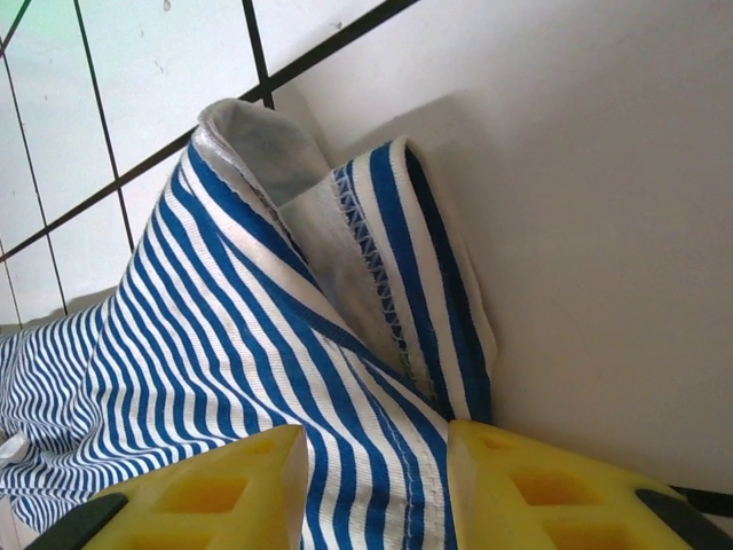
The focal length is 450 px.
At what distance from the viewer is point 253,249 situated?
3.71 inches

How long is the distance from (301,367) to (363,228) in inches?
1.42

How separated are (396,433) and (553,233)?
5.1 centimetres

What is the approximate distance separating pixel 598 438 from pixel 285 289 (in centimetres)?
6.6

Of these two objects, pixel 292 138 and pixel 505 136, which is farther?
pixel 292 138

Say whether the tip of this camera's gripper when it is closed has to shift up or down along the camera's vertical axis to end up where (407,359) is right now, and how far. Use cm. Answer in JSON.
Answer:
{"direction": "up", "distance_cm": 1.8}

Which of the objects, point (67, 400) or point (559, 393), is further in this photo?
point (67, 400)

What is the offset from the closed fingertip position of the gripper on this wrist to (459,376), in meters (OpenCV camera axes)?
(0.016, -0.015, -0.004)

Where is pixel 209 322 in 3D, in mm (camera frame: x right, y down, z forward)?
(-43, 12, 123)

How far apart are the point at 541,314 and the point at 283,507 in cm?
5.7

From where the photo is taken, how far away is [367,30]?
3.87 inches

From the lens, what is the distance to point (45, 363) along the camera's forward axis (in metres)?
0.26

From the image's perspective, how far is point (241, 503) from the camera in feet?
0.20

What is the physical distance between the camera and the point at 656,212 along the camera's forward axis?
0.232 feet

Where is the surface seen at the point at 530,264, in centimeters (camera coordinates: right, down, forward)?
(3.1, -0.3, 8.5)

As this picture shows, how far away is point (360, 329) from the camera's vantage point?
0.10 metres

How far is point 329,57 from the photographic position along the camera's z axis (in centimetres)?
10.6

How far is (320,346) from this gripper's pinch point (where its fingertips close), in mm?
24

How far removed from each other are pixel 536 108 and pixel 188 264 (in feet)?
0.29

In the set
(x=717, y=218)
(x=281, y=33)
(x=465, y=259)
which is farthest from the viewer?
(x=281, y=33)

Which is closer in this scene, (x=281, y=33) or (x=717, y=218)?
(x=717, y=218)

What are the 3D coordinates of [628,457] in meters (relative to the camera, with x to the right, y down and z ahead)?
(0.046, 0.031, 0.079)

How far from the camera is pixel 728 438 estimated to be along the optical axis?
70 millimetres

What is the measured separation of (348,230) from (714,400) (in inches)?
2.73

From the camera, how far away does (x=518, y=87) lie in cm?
8.1

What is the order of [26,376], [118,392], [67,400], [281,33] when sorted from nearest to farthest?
[281,33] < [118,392] < [67,400] < [26,376]

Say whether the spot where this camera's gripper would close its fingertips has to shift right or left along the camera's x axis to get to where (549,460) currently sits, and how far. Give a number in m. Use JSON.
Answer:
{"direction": "right", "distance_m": 0.027}
